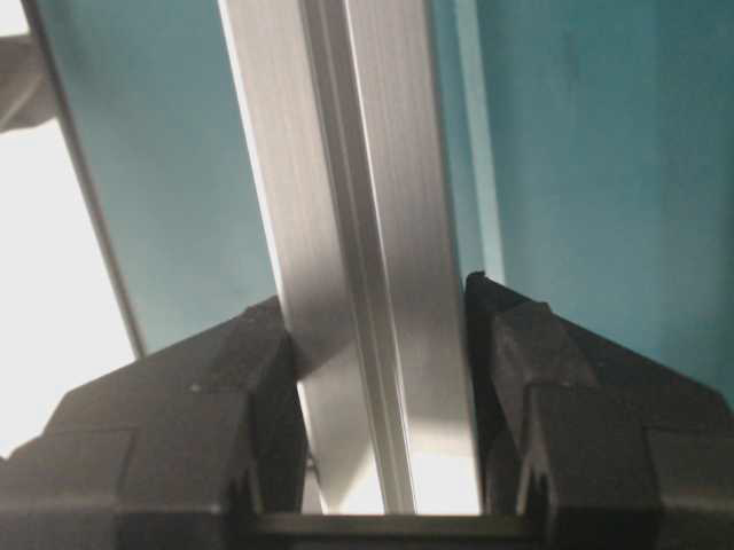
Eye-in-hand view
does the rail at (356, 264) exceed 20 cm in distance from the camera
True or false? False.
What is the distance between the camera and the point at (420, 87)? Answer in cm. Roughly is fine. 11 cm.
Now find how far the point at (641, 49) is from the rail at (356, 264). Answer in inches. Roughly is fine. 15 in.
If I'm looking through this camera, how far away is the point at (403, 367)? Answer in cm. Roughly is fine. 12 cm.
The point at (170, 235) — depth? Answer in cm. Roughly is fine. 53 cm.
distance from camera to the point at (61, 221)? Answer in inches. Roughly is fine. 21 in.
